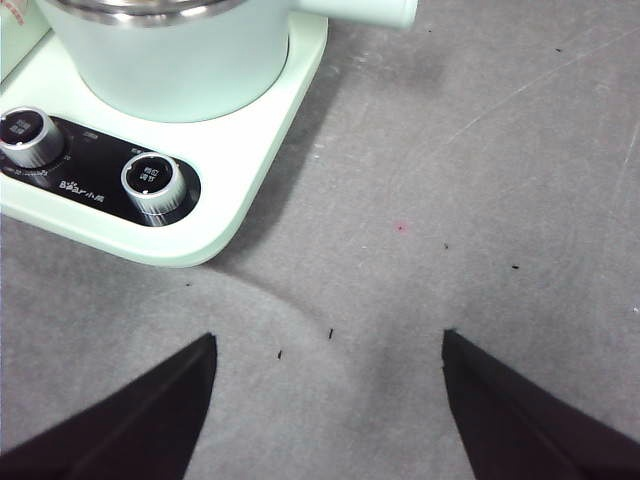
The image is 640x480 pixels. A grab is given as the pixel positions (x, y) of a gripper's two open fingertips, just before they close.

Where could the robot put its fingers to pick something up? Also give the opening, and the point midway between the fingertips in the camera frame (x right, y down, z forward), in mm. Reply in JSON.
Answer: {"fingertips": [[103, 207], [209, 171]], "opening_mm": 66, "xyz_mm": [-105, -30, 279]}

